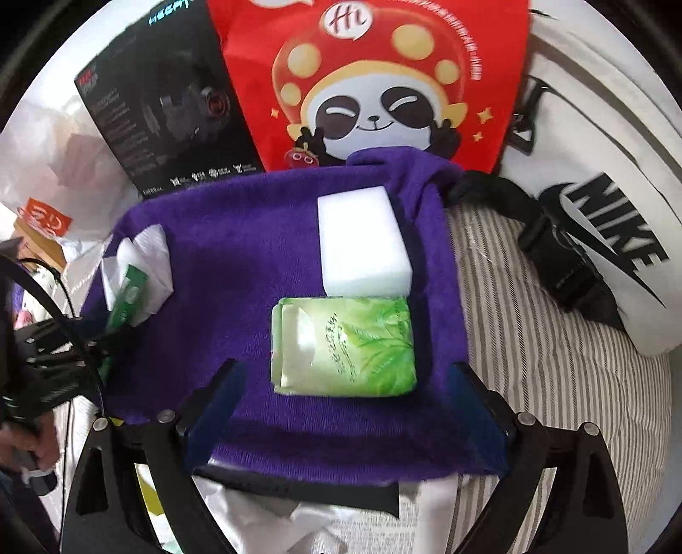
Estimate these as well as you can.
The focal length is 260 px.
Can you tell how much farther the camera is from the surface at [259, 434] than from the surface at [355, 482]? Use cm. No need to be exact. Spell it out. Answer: four centimetres
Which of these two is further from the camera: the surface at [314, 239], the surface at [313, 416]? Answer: the surface at [314, 239]
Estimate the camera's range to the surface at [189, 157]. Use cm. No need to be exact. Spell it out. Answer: twenty-three centimetres
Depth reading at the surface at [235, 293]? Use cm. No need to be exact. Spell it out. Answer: eighteen centimetres
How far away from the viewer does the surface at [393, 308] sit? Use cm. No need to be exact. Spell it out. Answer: fourteen centimetres
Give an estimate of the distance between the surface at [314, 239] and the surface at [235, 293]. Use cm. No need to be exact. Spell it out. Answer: seven centimetres
